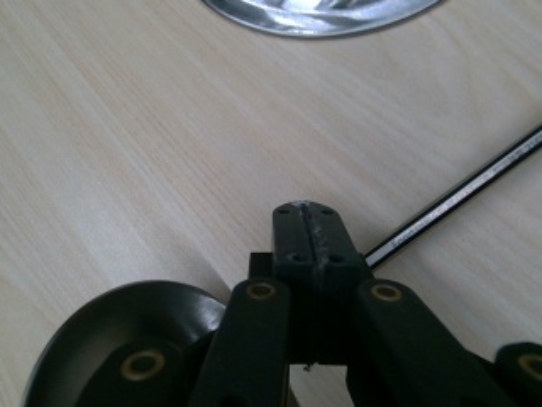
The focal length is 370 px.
In camera coordinates, the point at column 83, row 44 has a depth of 0.158m.
From the viewpoint of this photo, the point at column 214, row 63 is 0.146m away.
distance from the point at column 70, row 102 to the point at column 214, row 63 is roughly 0.064m
A straight line from the point at column 508, row 22 to the point at column 243, row 251 would be 0.123m long.
Seen from the camera, the point at column 508, row 22 lies further off than the point at column 265, row 390 by about 0.083m.
As for the point at column 70, row 102 and the point at column 243, row 251, the farther away is the point at column 70, row 102.
